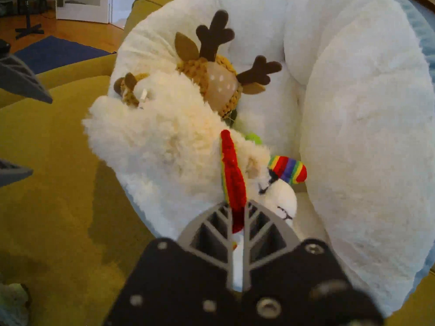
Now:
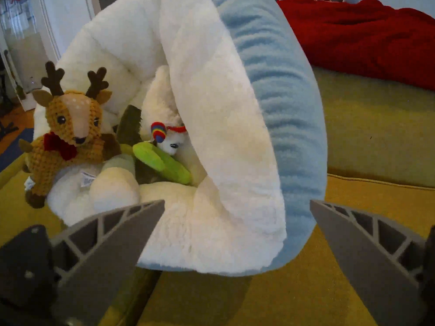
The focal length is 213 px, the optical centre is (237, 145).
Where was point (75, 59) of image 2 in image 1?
[190, 13]
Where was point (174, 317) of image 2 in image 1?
out of view
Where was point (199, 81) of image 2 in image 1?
[388, 143]
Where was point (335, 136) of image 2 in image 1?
hidden
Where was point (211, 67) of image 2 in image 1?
[412, 141]
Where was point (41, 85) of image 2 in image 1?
[82, 1]
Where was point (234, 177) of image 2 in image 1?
[384, 250]
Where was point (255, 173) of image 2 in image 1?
[410, 256]
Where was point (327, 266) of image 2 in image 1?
hidden
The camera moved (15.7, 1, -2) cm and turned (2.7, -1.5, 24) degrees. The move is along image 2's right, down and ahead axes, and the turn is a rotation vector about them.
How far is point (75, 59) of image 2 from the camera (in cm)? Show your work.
Match in image 1: (190, 13)
Lens distortion: too large to triangulate
Estimated depth ~ 34.9 cm
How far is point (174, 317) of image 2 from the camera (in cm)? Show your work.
Match in image 1: out of view, so can't triangulate
Estimated depth ~ 25.0 cm
